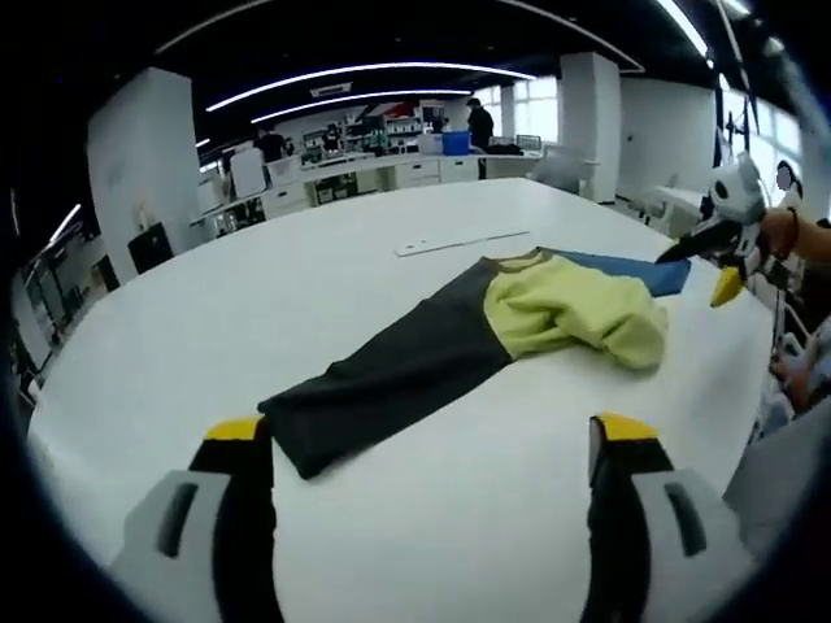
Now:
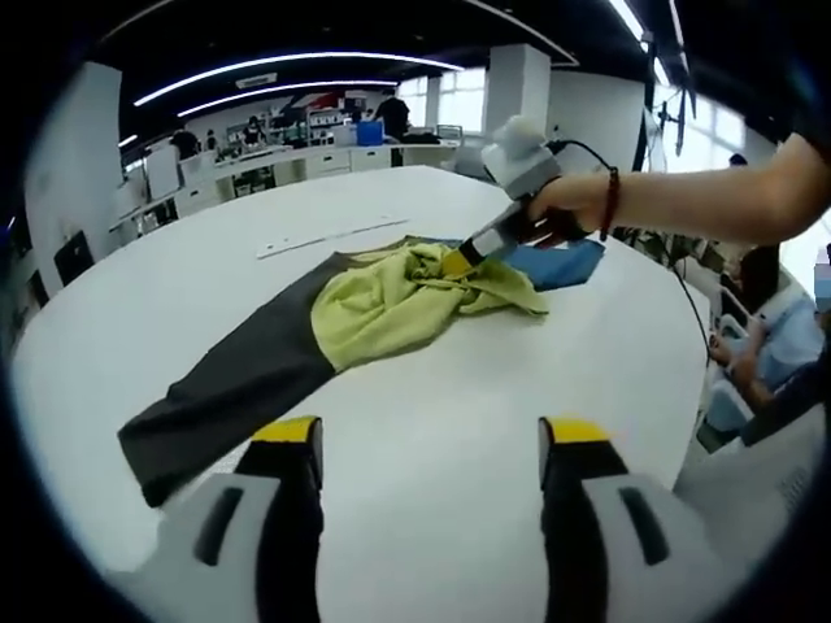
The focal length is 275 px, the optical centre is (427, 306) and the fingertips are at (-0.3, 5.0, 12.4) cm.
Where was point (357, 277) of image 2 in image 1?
[516, 281]
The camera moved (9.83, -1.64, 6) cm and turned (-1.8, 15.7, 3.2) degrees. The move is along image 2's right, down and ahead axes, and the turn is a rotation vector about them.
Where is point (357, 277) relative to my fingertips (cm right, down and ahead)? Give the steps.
Match in image 1: (516, 281)
Lens distortion: too large to triangulate
Estimated depth ≈ 31.8 cm
Right of the camera ≈ -8.3 cm
Down from the camera ≈ -3.5 cm
From the fingertips = (right, down, depth) − fingertips = (-8.3, -3.5, 31.8) − (-0.3, 5.0, 12.4) = (-8.0, -8.5, 19.4) cm
Between the fingers? no
